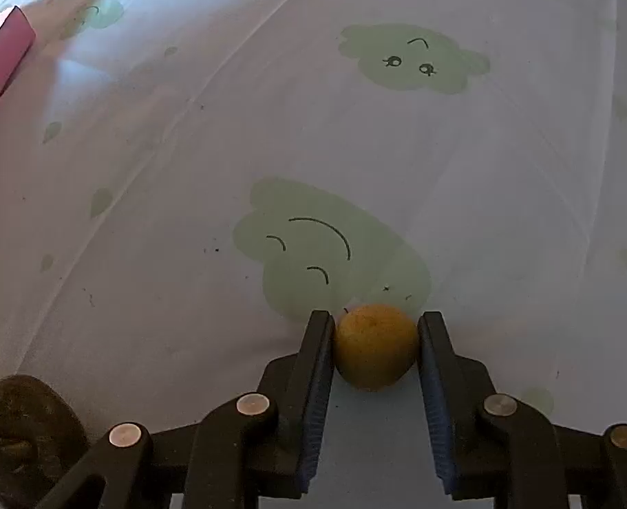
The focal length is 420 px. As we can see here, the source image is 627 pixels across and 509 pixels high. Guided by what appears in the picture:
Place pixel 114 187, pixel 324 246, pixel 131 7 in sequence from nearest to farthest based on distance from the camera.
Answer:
pixel 324 246 → pixel 114 187 → pixel 131 7

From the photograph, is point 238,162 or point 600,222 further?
point 238,162

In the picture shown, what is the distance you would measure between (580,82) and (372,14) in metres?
0.10

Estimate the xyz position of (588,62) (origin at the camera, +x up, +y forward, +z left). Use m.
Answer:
(0.088, 0.150, -0.125)

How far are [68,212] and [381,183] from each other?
12.9 centimetres

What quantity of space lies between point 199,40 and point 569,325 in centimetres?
20.4

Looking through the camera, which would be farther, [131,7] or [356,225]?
[131,7]

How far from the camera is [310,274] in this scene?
13.4cm

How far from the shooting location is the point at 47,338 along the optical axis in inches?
5.42

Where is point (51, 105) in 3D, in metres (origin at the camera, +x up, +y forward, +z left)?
(0.075, 0.189, 0.147)

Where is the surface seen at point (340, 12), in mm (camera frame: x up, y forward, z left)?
(117, 182, -10)

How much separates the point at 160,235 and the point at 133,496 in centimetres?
10.3

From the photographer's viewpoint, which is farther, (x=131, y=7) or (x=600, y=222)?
(x=131, y=7)

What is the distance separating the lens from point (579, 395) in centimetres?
10.4

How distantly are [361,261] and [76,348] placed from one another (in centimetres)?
10.7

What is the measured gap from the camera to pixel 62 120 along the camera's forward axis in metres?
0.18

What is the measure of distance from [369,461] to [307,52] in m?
0.16

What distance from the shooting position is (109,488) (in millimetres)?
60

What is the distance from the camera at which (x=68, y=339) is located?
5.37 inches

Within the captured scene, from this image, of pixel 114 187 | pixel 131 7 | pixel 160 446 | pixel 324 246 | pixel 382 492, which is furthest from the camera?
pixel 131 7

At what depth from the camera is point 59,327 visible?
13.9 cm

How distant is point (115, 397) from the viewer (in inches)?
4.98

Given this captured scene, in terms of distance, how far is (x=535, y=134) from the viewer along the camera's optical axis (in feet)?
0.46
